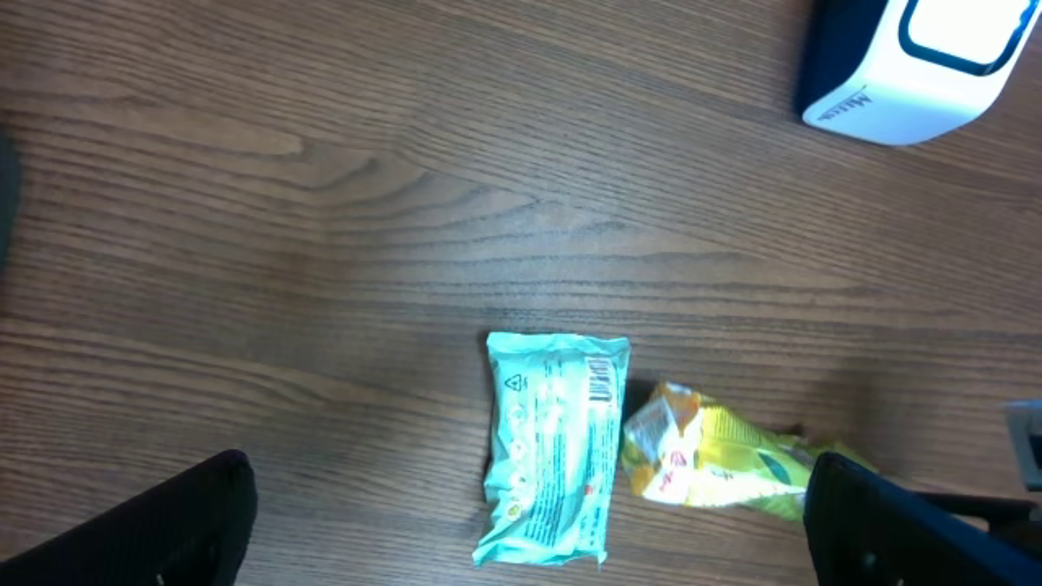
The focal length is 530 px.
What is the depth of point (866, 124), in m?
0.322
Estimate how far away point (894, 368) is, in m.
0.358
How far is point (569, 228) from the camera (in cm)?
31.1
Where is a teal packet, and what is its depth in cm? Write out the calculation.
Pixel: (559, 371)
Edges: (491, 447), (616, 456)
Span in the image = √((616 − 491)² + (456 − 447)²) = 125 px
Actual span ≈ 6.9 cm
Depth = focal length × actual span / span in the image = 530 × 6.9 / 125 = 29.3 cm
